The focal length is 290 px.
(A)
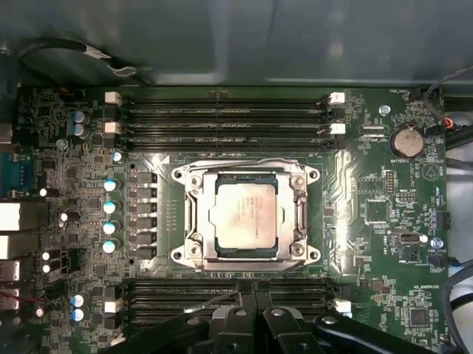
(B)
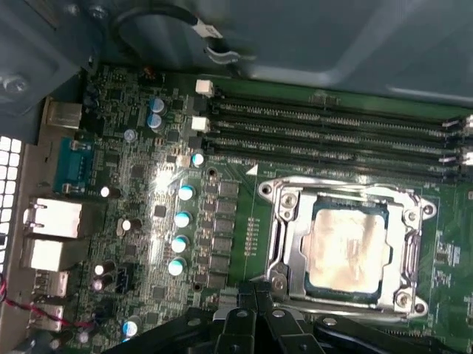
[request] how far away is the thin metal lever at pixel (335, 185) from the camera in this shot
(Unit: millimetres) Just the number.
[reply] 167
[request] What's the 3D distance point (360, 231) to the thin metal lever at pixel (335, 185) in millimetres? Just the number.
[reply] 29
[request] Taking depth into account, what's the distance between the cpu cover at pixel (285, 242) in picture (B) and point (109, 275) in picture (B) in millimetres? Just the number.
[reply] 98
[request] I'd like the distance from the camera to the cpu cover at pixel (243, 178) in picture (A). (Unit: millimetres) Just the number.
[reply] 204
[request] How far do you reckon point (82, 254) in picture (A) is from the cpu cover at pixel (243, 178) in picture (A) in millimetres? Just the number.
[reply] 124
